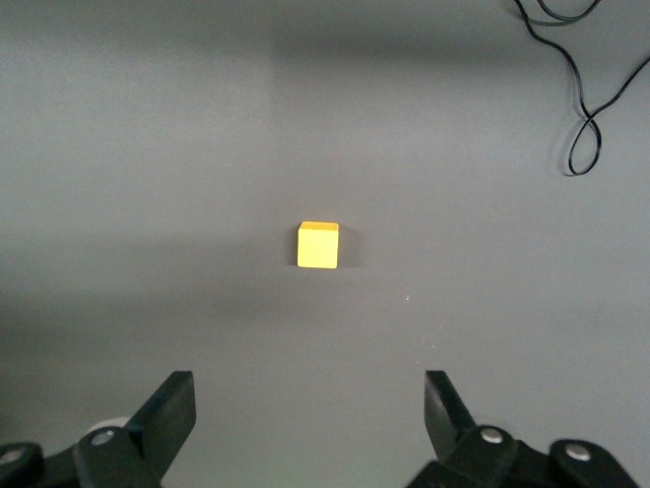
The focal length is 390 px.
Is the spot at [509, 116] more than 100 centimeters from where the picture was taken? No.
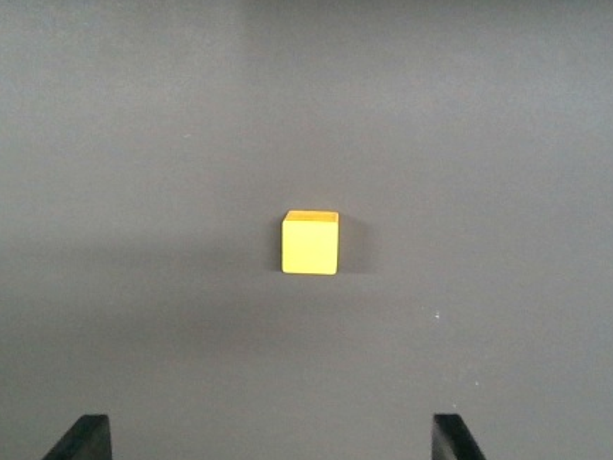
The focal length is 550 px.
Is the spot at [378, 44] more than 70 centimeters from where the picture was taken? No.
